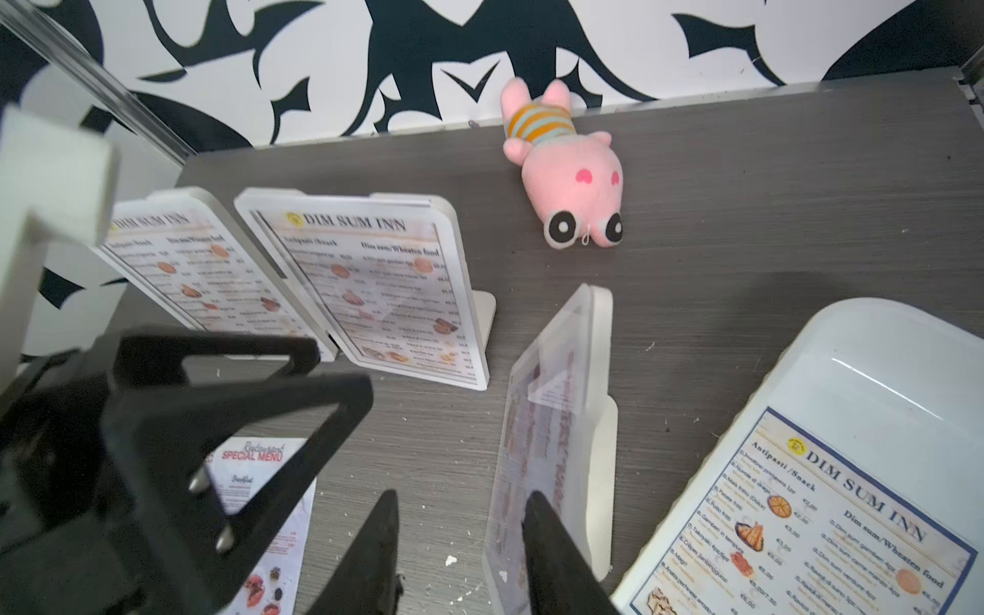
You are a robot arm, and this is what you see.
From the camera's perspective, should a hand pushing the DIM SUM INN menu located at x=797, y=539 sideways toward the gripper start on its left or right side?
right
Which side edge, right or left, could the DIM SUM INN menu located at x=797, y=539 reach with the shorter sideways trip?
right
